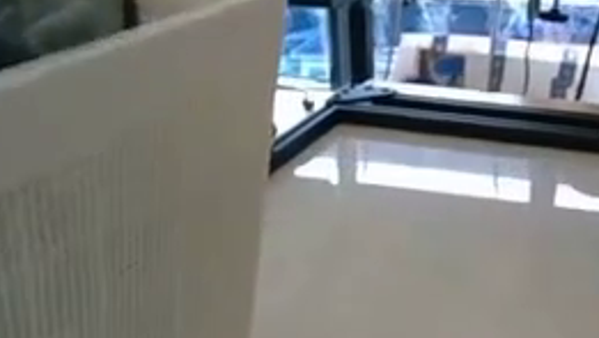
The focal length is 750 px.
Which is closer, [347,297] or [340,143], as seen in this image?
[347,297]

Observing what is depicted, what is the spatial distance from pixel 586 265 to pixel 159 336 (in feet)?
1.10

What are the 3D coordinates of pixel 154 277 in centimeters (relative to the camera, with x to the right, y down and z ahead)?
(-4.8, 3.7, 26.3)

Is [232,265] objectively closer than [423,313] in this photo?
Yes

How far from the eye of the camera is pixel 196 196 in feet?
0.89

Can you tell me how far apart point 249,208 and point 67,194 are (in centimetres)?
10.7

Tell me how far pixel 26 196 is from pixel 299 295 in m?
0.31

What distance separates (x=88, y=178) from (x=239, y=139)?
80 mm

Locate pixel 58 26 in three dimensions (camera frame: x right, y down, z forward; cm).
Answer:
(-9.8, -5.8, 34.9)

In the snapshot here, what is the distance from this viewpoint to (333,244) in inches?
22.19

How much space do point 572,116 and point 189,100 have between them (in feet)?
2.05

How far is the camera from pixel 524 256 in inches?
20.28

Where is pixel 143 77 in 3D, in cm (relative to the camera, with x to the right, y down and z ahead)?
(-4.3, -2.5, 23.0)

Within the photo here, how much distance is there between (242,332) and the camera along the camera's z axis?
346 mm

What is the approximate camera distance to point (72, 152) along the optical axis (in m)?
0.21

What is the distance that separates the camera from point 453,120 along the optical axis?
2.625 ft

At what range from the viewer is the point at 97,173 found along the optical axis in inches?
8.83

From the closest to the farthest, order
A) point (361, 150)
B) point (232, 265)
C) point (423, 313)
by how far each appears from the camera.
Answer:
point (232, 265)
point (423, 313)
point (361, 150)

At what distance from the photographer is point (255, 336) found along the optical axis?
452mm

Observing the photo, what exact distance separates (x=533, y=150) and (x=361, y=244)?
0.865 ft

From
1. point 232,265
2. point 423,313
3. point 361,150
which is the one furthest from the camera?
point 361,150

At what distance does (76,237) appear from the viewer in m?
0.22
